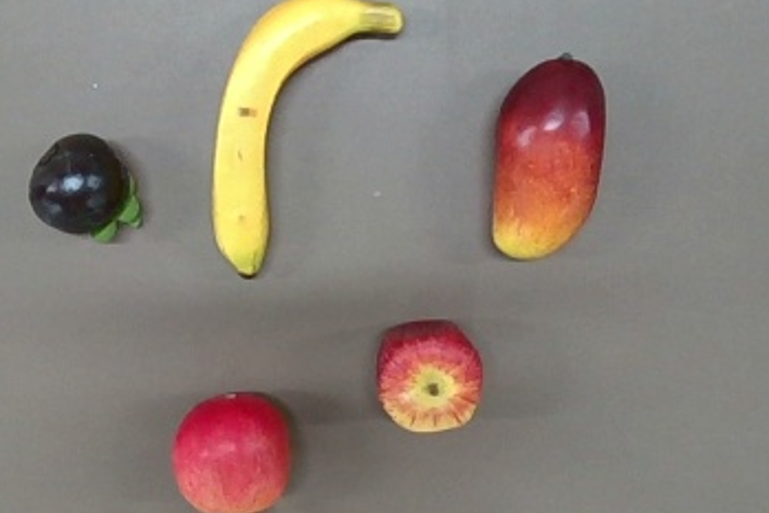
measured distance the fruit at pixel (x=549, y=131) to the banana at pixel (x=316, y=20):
15.0 cm.
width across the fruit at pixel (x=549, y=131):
5.8 cm.
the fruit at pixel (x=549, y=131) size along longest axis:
11.3 cm.
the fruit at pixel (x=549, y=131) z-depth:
48.3 cm.
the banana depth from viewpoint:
50.4 cm.
